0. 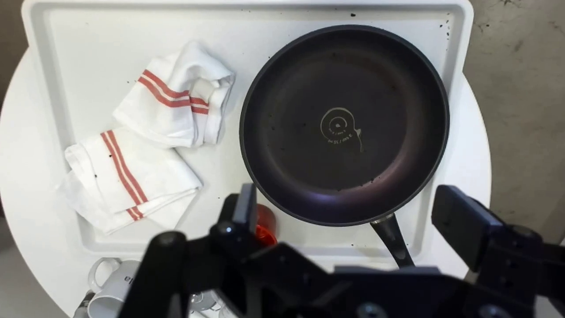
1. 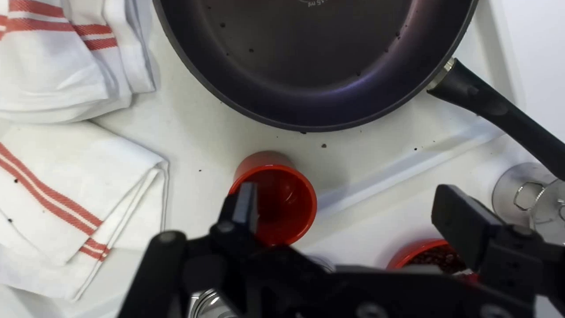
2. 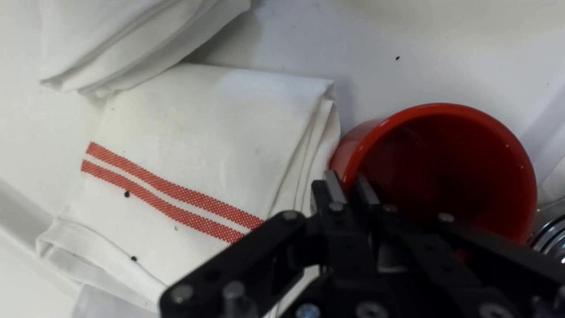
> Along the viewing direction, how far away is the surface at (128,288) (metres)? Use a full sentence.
The estimated depth of the surface at (128,288) from the camera is 0.231 m.
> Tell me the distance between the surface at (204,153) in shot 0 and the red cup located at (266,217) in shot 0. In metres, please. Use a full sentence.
The real-world distance between the surface at (204,153) in shot 0 and the red cup located at (266,217) in shot 0 is approximately 0.154 m.
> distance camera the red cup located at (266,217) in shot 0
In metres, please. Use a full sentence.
The z-distance from the camera to the red cup located at (266,217) in shot 0 is 0.553 m.
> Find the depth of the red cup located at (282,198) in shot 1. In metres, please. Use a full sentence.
The camera sees the red cup located at (282,198) in shot 1 at a depth of 0.402 m.
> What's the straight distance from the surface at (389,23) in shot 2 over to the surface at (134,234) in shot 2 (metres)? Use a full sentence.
The straight-line distance between the surface at (389,23) in shot 2 and the surface at (134,234) in shot 2 is 0.228 m.
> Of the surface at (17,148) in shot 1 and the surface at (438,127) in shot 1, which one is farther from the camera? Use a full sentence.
Out of the surface at (438,127) in shot 1 and the surface at (17,148) in shot 1, the one further from the camera is the surface at (438,127) in shot 1.
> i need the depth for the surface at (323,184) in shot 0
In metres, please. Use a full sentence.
The depth of the surface at (323,184) in shot 0 is 0.569 m.
